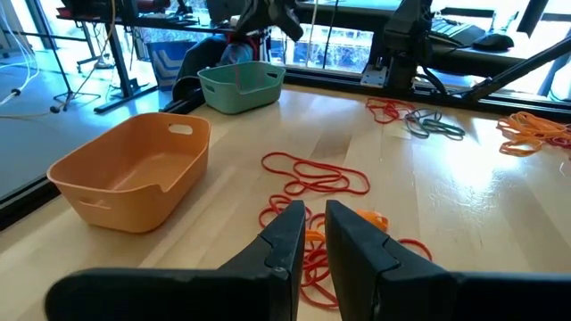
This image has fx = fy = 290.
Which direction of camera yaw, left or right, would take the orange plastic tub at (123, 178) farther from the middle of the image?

right

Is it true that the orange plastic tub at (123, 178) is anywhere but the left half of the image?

no

